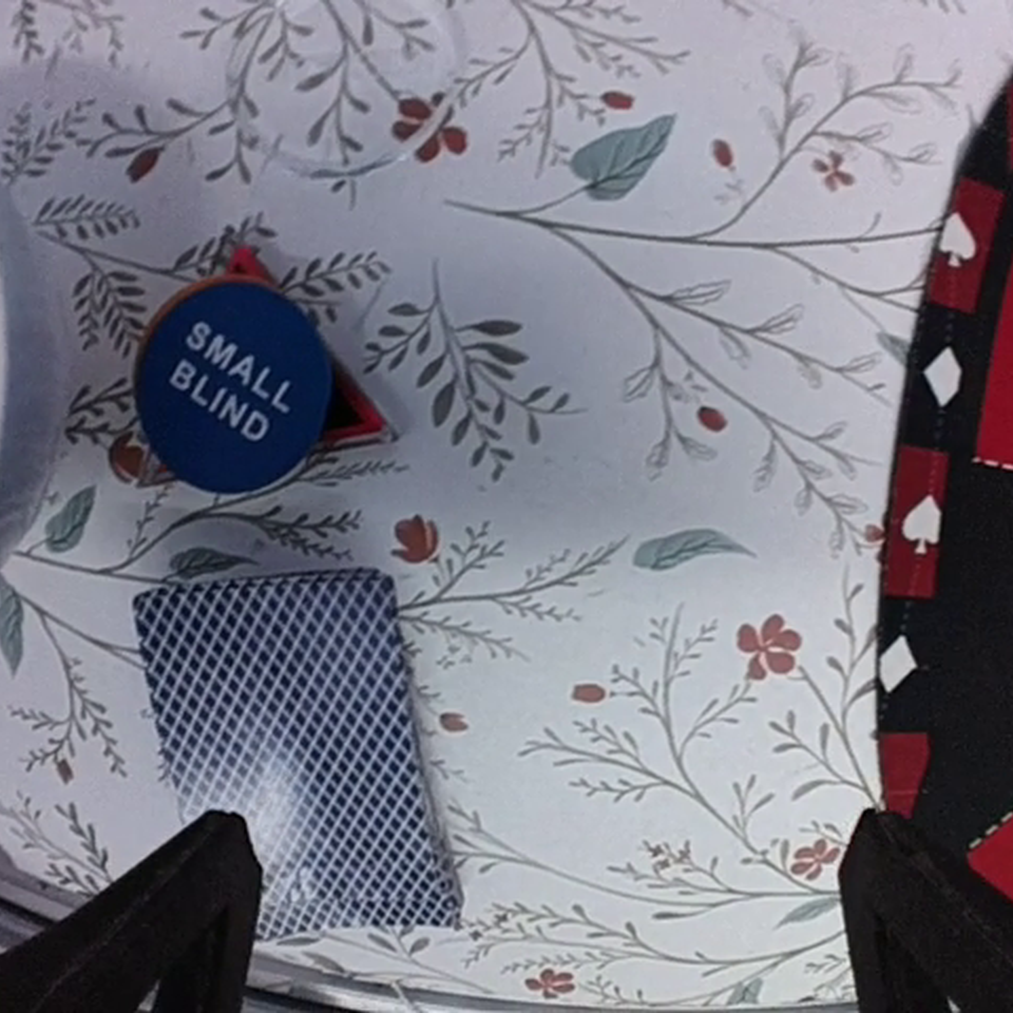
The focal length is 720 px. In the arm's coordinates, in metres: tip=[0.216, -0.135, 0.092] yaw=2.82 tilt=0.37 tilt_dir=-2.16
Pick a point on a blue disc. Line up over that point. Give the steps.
Blue disc: pixel (233, 370)
Spot straight below the gripper: (516, 666)
Offset right in the image: about -0.065 m
Offset up in the image: about 0.075 m
Image right, in the arm's axes = (cos(yaw), sin(yaw)) = (cos(2.82), sin(2.82)) = (-0.949, 0.316)
Image up, in the arm's axes = (-sin(yaw), cos(yaw)) = (-0.316, -0.949)
Move = offset right * image right + offset up * image up = -0.065 * (-0.949, 0.316) + 0.075 * (-0.316, -0.949) = (0.038, -0.092) m
Goal = tip + move = (0.216, -0.135) + (0.038, -0.092) = (0.254, -0.227) m
Distance to move = sqrt(0.038^2 + (-0.092)^2) = 0.100 m
Lined up before the move (within 0.02 m)? 0.100 >= 0.02, so no
